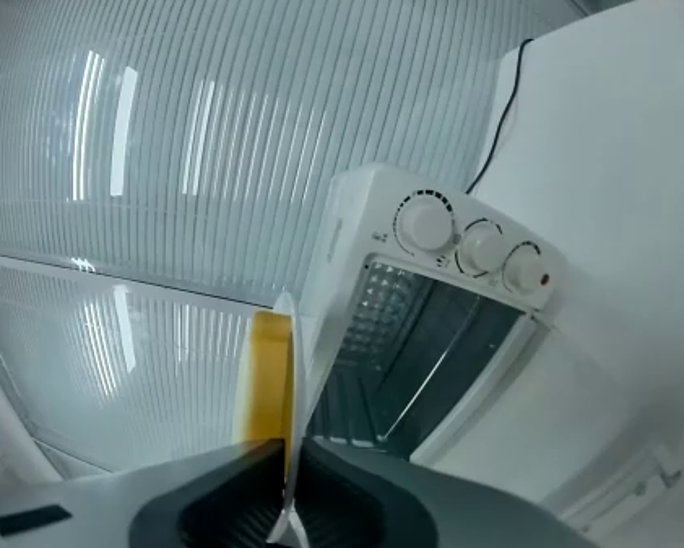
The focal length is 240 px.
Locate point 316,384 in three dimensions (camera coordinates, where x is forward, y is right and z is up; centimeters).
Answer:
(24.6, -2.5, -11.9)

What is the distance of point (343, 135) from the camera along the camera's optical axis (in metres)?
0.435

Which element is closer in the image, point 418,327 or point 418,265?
point 418,265

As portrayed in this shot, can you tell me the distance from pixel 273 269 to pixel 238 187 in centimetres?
17.3

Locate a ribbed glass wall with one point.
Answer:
(171, 147)

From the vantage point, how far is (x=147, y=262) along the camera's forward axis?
16.83 inches

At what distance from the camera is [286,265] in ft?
1.608

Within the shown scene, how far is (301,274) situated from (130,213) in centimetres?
38.4

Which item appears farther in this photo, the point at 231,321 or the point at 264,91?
the point at 231,321

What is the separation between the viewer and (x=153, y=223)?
0.409m

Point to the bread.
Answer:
(268, 365)

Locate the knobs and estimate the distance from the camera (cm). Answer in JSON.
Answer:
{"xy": [463, 244], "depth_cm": 21.4}

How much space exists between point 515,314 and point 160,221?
0.611m

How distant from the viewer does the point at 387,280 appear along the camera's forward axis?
0.495 metres

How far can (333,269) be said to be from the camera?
237 millimetres

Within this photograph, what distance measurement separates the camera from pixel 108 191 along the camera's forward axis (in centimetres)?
36.4

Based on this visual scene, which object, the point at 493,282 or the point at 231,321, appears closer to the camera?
the point at 493,282

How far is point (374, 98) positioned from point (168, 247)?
492mm

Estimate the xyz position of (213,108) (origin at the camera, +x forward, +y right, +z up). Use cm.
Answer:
(37.2, -21.2, 30.9)

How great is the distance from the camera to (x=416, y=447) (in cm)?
36.1
